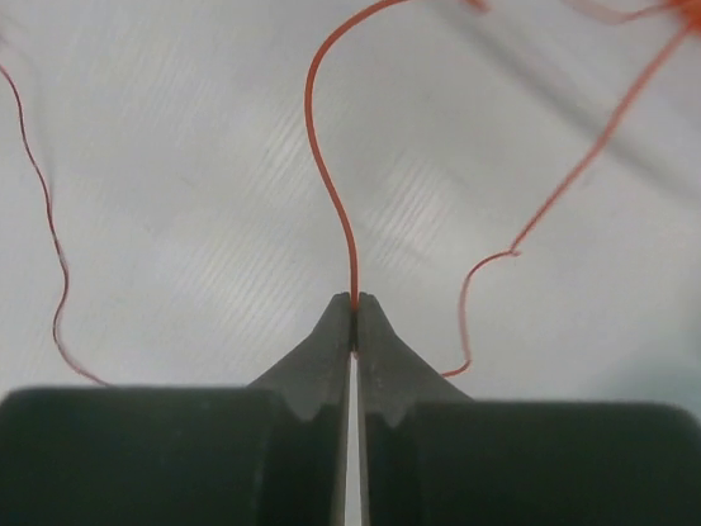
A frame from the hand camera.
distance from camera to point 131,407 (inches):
1.3
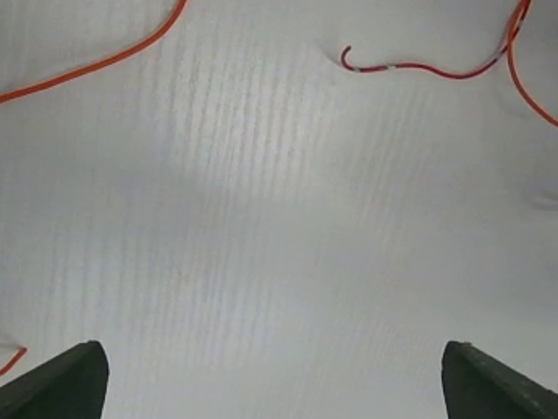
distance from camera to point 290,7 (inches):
8.7
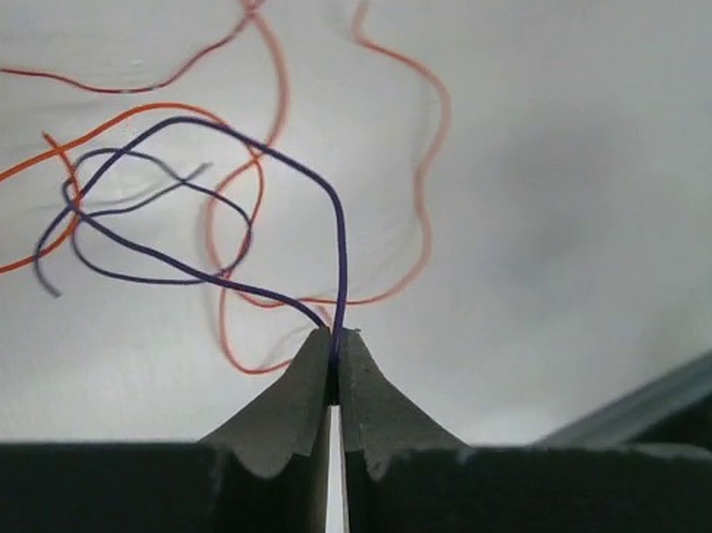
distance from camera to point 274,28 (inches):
11.7
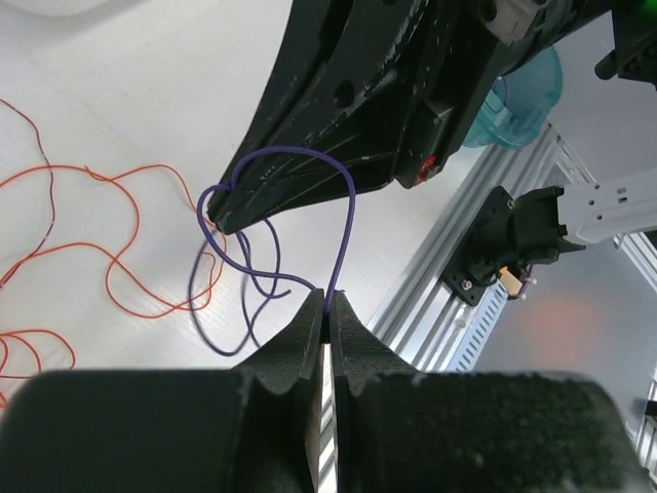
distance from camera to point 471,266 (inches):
22.1
